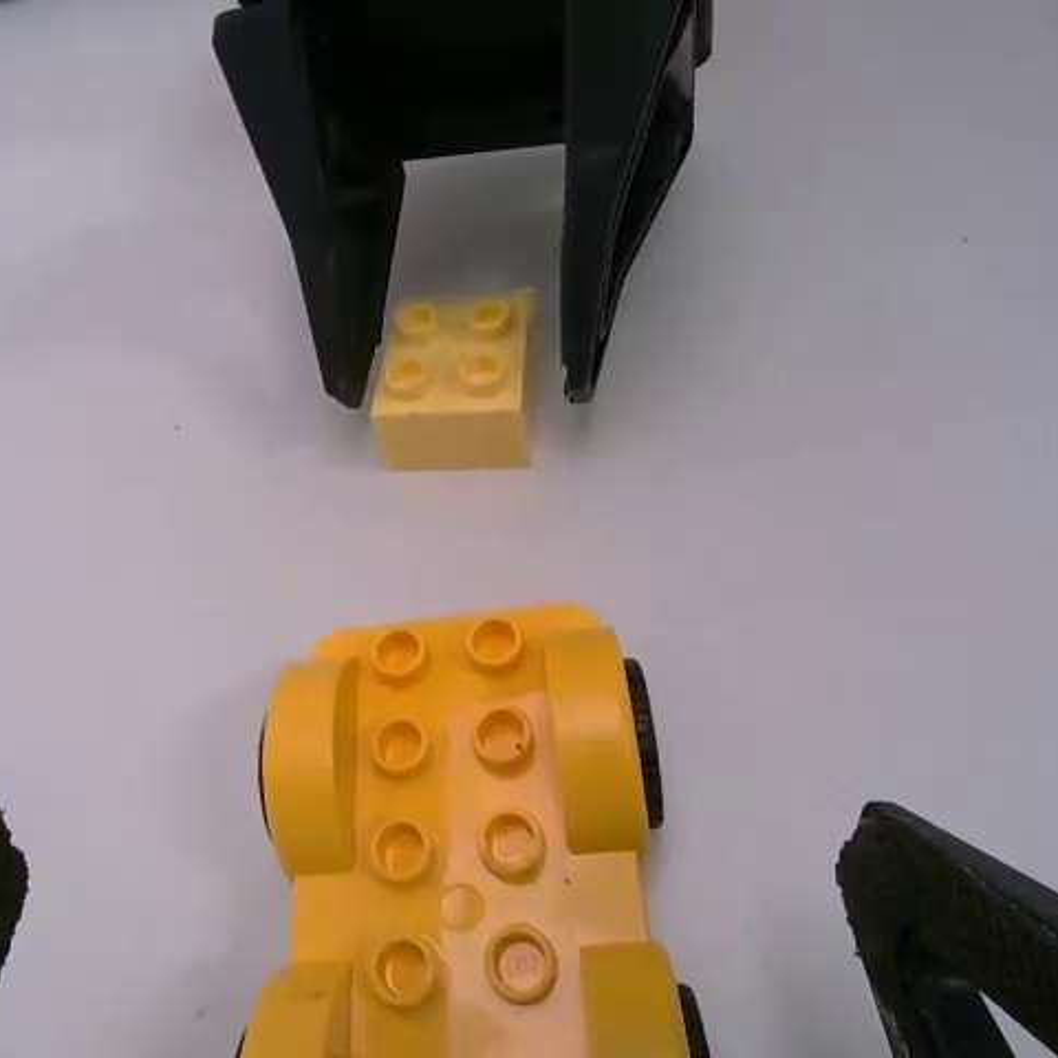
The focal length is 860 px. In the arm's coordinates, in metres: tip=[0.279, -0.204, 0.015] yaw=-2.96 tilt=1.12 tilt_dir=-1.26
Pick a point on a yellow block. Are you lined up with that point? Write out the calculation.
Yellow block: pixel (450, 395)
Going straight down, the gripper lands at: (489, 921)
Offset right in the picture ≈ -0.002 m
Offset up in the picture ≈ 0.103 m
Picture right, in the arm's axes = (cos(yaw), sin(yaw)) = (cos(-2.96), sin(-2.96)) = (-0.984, -0.181)
Picture up, in the arm's axes = (-sin(yaw), cos(yaw)) = (0.181, -0.984)
Move = offset right × picture right + offset up × picture up = -0.002 × (-0.984, -0.181) + 0.103 × (0.181, -0.984) = (0.021, -0.101) m
Target = tip + move = (0.279, -0.204) + (0.021, -0.101) = (0.300, -0.305) m
Length of the move = √(0.021² + (-0.101)²) = 0.103 m
Lined up (within 0.02 m)? 0.103 ≥ 0.02, so no
